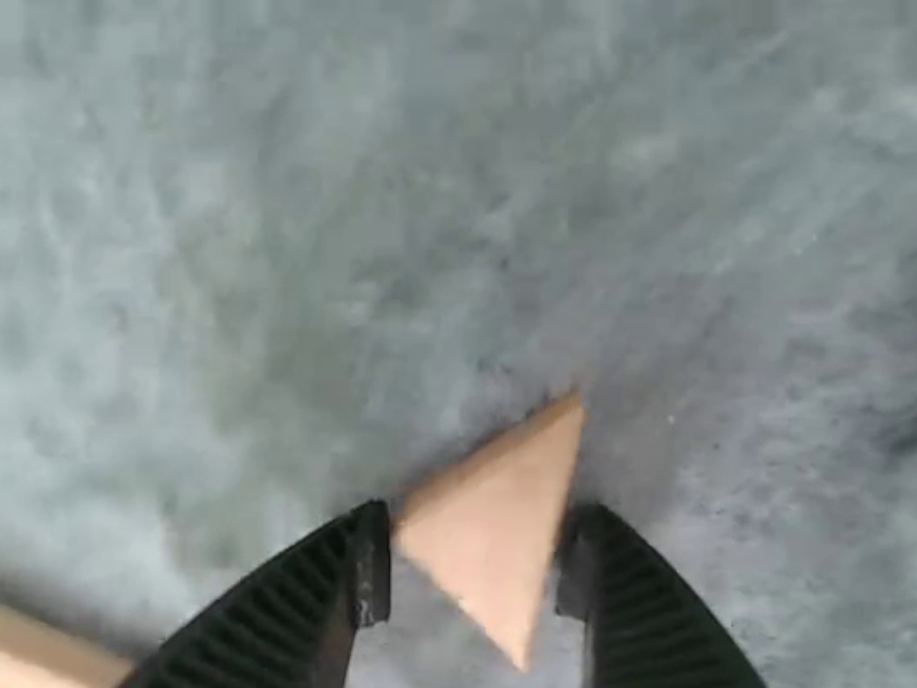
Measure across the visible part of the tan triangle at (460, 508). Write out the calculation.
Physical size: about 2.3 cm
Edges: (408, 496), (557, 532)
Size in pixels = sqrt((557 - 408)^2 + (532 - 496)^2) = 153 px
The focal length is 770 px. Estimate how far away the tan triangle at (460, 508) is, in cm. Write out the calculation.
Depth = focal length * physical size / size in pixels = 770 * 2.3 / 153 = 11.6 cm
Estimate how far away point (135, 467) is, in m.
0.123
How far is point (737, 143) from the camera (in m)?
0.098
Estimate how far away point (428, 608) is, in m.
0.129
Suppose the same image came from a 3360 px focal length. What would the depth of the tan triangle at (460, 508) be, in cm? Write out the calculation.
Depth = focal length * physical size / size in pixels = 3360 * 2.3 / 153 = 50.5 cm
